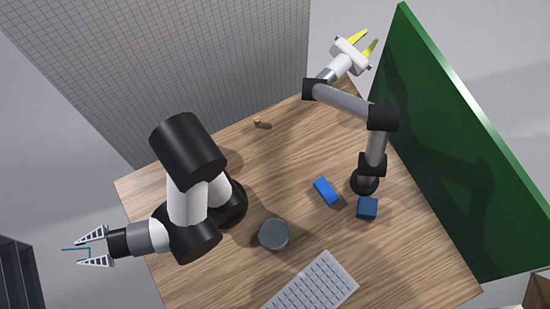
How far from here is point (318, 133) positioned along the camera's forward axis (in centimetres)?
149.4

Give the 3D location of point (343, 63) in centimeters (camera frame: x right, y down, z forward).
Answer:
(18.6, -24.8, 139.9)

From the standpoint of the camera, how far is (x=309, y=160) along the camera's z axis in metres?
1.47

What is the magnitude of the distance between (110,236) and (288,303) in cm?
50.4

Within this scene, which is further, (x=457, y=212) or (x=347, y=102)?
(x=457, y=212)

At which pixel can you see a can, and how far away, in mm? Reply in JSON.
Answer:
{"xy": [274, 234], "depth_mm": 1366}

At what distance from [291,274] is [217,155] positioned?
53.1 cm

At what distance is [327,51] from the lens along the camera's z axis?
2647mm

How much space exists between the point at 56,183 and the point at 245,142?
137.0cm

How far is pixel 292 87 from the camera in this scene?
6.855 feet

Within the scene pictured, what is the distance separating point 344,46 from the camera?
55.98 inches

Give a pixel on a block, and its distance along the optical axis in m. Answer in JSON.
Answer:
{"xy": [366, 208], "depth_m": 1.366}

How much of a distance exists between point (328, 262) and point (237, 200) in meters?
0.30

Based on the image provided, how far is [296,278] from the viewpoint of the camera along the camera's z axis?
1347mm

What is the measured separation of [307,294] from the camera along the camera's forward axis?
1.33 meters

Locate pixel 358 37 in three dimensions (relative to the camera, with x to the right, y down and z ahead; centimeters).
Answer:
(23.7, -33.6, 147.1)

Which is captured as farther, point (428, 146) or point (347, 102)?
point (428, 146)

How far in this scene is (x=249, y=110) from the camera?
82.10 inches

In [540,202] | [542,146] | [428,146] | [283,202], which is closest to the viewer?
[540,202]
